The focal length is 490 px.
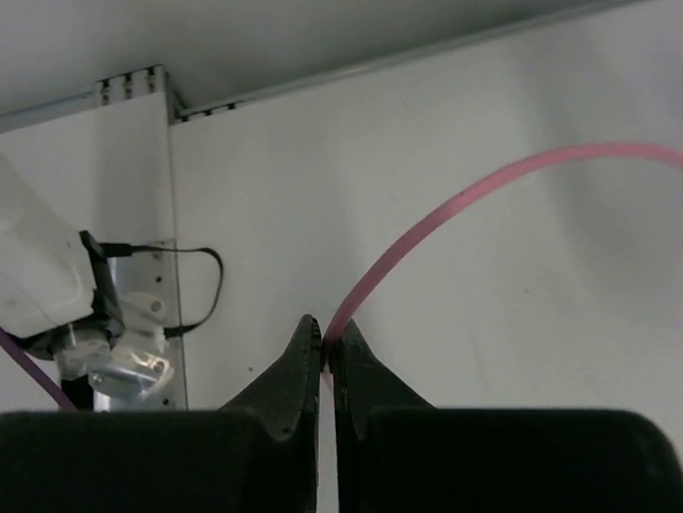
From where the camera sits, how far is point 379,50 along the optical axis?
0.62 meters

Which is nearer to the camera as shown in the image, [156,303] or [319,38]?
[156,303]

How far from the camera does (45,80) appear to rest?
0.58m

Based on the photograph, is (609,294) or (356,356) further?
(609,294)

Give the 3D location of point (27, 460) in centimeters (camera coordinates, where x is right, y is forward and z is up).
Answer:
(-2.1, 3.2, -1.4)

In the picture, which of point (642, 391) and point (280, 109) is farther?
point (280, 109)

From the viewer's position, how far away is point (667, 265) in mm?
424

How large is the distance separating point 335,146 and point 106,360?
301 millimetres

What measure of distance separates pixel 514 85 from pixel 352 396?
503 millimetres

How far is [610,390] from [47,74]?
0.69m

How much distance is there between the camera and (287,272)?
47.1 centimetres

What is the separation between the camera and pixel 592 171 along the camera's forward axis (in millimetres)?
464

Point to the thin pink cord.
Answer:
[451,207]

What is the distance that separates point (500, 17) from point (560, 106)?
185mm

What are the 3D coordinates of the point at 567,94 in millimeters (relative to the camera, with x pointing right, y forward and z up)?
(230, 497, 165)

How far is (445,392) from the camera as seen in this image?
16.25 inches

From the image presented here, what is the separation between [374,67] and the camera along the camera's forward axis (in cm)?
55.4

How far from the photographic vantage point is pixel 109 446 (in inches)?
1.27
